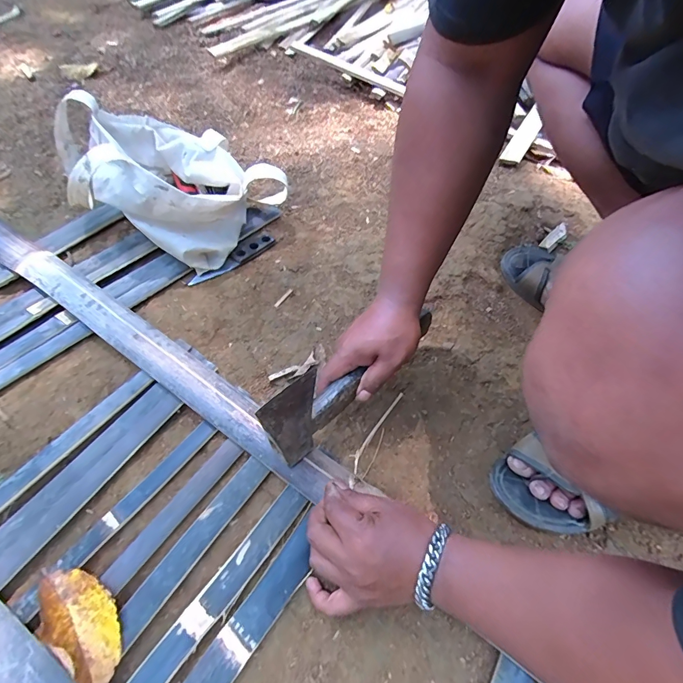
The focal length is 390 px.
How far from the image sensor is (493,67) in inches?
12.28

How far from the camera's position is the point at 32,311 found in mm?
516

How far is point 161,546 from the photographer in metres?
0.38

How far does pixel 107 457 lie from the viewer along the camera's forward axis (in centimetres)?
42.1

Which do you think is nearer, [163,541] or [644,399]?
[644,399]

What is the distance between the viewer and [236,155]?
0.77 metres

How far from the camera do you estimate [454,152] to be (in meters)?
0.34

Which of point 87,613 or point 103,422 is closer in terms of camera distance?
point 87,613

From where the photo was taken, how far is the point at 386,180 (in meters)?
0.76

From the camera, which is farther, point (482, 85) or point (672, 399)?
point (482, 85)

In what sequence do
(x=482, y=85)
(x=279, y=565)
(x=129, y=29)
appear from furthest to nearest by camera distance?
(x=129, y=29) > (x=279, y=565) > (x=482, y=85)

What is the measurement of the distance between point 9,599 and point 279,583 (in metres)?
0.25

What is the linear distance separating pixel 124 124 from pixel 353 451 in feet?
1.92

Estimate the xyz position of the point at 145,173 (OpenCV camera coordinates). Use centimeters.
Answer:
(-25.2, -21.5, 49.9)

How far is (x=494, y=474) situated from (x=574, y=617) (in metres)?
0.23

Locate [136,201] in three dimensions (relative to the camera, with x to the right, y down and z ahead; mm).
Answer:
(-273, -186, 517)

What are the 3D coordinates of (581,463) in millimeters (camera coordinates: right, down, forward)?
(103, 52, 167)

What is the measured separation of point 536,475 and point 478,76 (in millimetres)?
396

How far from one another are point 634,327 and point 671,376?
0.063 ft

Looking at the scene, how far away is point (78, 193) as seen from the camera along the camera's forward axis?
0.52 meters

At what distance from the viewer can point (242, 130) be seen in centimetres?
82.2

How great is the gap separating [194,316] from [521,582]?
0.48 metres

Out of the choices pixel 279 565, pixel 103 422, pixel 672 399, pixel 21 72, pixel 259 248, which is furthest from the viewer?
pixel 21 72
